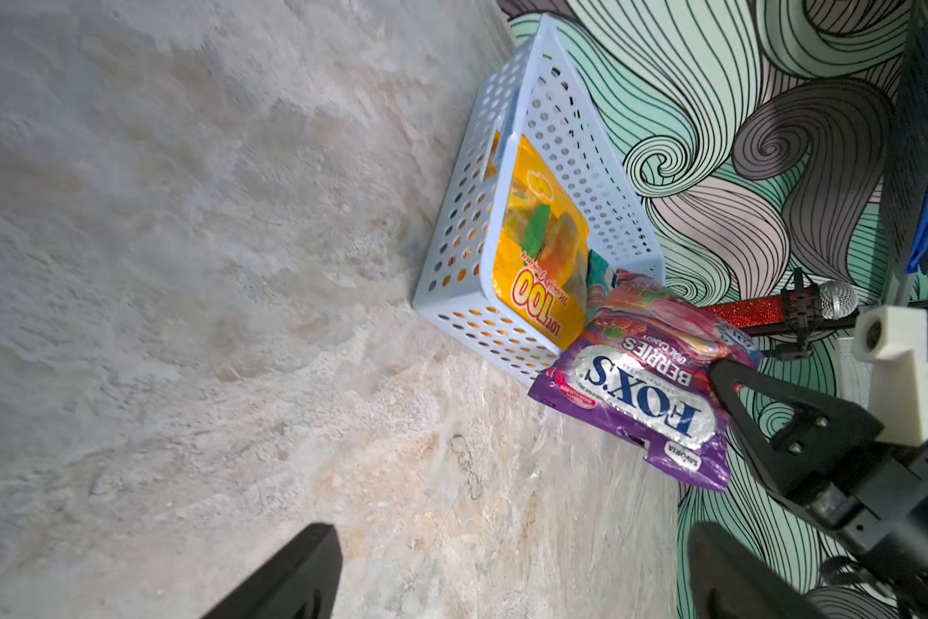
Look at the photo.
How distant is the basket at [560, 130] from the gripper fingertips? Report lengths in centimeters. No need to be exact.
39
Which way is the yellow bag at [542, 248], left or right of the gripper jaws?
right
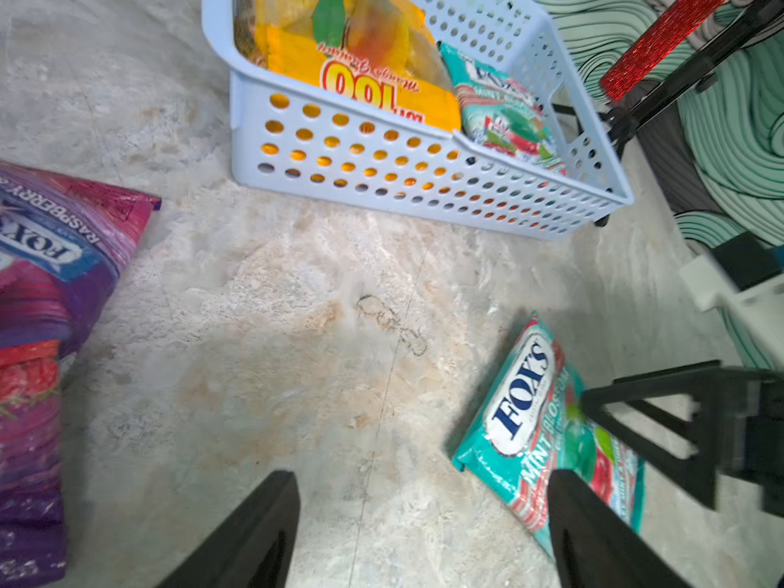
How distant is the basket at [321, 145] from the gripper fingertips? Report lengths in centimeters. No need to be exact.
17
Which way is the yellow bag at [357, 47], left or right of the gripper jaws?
left
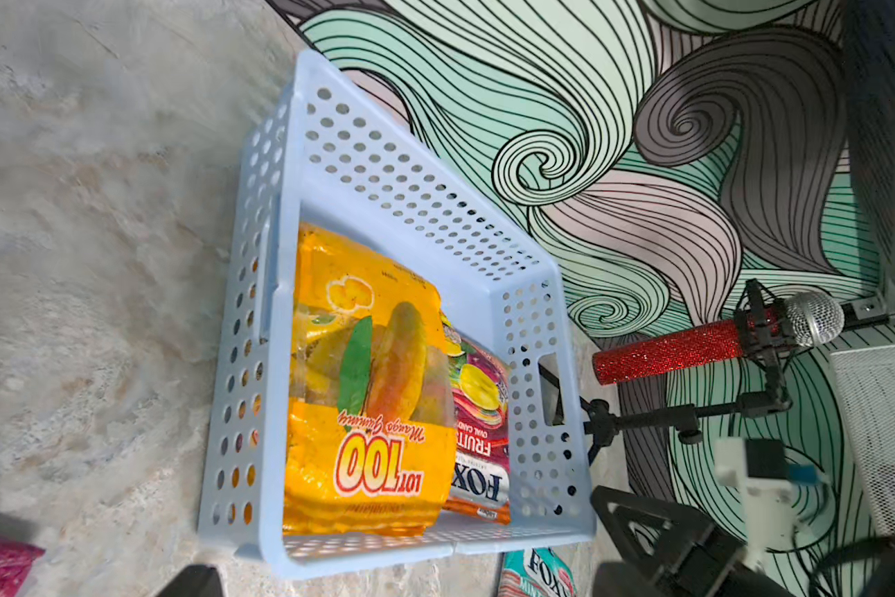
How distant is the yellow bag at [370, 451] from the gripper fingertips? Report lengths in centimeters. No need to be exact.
17
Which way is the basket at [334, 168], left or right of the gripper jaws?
left
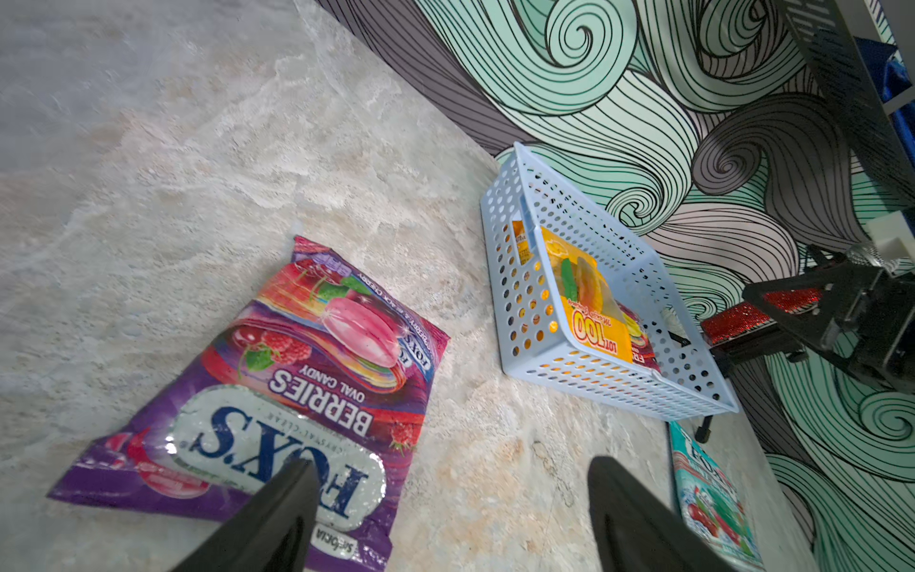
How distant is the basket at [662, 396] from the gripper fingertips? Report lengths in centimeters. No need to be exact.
36
